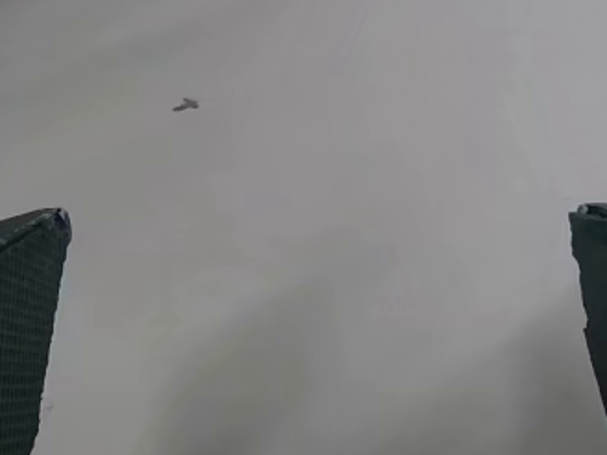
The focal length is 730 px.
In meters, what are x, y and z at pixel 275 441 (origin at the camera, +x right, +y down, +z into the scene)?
(-0.006, 0.043, 0.150)

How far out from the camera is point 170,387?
0.526 ft

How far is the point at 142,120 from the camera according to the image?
0.233m

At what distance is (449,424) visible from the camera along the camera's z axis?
14.3 cm

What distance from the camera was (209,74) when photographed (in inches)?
9.68

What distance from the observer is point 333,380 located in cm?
15.8

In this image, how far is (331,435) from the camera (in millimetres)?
149

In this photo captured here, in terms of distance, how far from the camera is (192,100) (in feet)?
0.777

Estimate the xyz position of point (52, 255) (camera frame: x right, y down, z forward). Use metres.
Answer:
(-0.033, 0.004, 0.094)

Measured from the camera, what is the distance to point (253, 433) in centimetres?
15.2

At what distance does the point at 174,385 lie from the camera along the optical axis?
0.160 m

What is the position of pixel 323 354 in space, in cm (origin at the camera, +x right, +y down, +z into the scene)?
(0.4, 2.8, 16.3)
